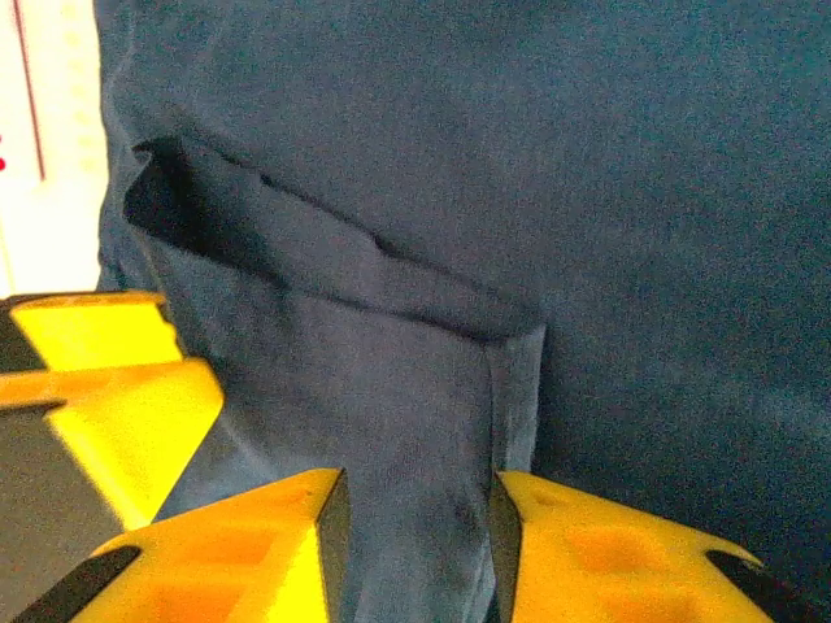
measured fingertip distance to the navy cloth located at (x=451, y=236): 2.0 inches
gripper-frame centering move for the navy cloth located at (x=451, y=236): right 0.2 inches and up 1.5 inches
